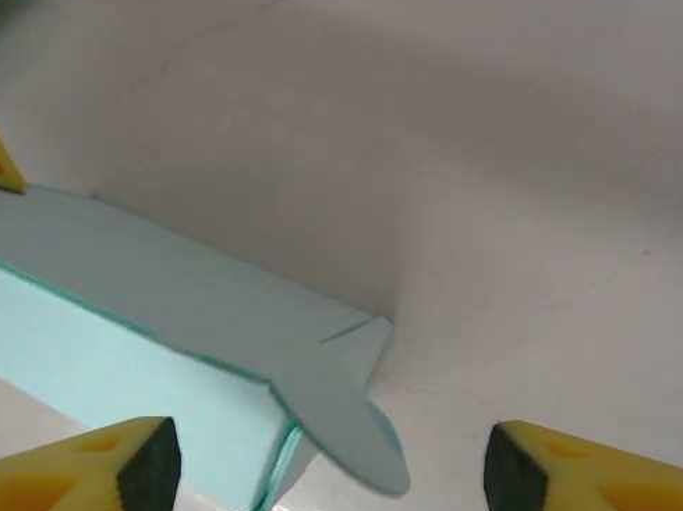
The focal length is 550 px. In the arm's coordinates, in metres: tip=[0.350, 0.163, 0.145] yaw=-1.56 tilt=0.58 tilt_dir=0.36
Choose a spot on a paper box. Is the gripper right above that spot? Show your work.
Paper box: at (91, 305)
Spot straight below the gripper: (400, 356)
Gap right in the image ~ -0.063 m
Gap up in the image ~ 0.023 m
Image right, in the arm's axes = (cos(yaw), sin(yaw)) = (cos(-1.56), sin(-1.56)) = (0.011, -1.000)
Image up, in the arm's axes = (-sin(yaw), cos(yaw)) = (1.000, 0.011)
Move = gap right * image right + gap up * image up = -0.063 * (0.011, -1.000) + 0.023 * (1.000, 0.011) = (0.022, 0.063) m
New position = tip + move = (0.350, 0.163) + (0.022, 0.063) = (0.372, 0.226) m
Distance to move = sqrt(0.022**2 + 0.063**2) = 0.067 m
Lined up (within 0.02 m)? 0.067 >= 0.02, so no
